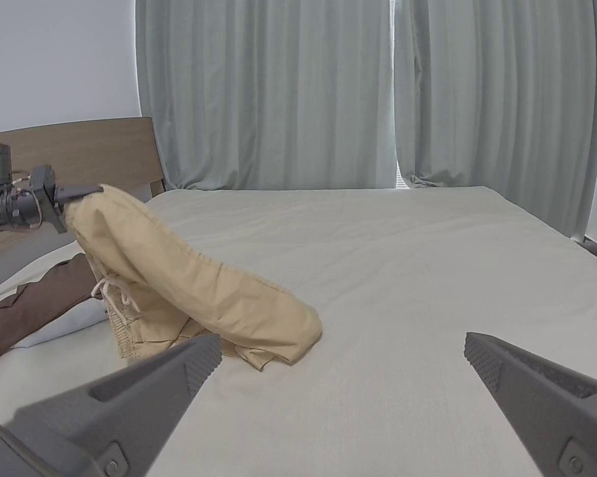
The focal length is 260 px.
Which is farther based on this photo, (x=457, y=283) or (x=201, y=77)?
(x=201, y=77)

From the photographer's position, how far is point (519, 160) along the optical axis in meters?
1.123

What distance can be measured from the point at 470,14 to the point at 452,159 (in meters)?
0.795

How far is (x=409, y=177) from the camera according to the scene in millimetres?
1344

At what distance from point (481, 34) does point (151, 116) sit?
195.3 cm

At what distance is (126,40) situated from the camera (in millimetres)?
1204

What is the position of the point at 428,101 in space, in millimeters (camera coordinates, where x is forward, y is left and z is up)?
(1128, -649, 695)

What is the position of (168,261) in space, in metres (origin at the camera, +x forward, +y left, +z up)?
(0.365, 0.185, -0.035)

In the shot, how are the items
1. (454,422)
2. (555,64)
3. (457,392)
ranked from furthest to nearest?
(555,64) > (457,392) > (454,422)

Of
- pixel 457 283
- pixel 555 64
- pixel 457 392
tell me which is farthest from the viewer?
pixel 555 64

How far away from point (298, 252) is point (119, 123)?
1.249 meters

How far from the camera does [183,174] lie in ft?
5.193

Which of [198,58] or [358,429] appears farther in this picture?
[198,58]

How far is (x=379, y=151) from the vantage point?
131.4cm

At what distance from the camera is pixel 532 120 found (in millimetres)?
996

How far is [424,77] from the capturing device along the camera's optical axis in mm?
1081

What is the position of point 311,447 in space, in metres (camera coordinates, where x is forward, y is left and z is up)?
(0.296, -0.007, -0.268)

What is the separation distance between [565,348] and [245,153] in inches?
61.77

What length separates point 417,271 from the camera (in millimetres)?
618

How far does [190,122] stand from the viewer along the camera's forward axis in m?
1.459

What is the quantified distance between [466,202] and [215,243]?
3.502ft

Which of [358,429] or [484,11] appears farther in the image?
[484,11]

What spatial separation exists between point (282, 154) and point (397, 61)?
80.0 centimetres
